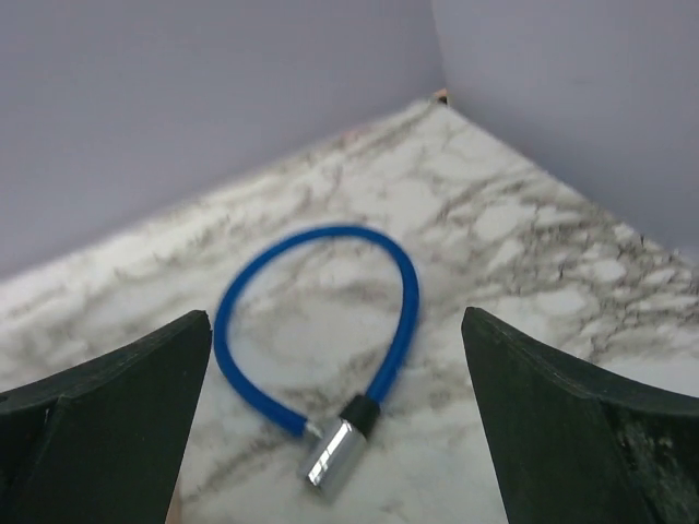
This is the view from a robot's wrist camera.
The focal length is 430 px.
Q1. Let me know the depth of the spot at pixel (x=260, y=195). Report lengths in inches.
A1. I'd estimate 21.0 inches.

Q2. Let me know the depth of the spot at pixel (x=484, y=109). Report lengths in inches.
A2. I'd estimate 20.9 inches.

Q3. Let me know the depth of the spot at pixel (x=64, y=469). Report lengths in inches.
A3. I'd estimate 3.0 inches.

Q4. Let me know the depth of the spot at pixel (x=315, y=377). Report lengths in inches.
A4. I'd estimate 12.4 inches.

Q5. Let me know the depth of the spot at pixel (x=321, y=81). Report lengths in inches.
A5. I'd estimate 22.0 inches.

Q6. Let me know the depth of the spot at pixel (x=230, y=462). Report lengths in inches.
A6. I'd estimate 11.2 inches.

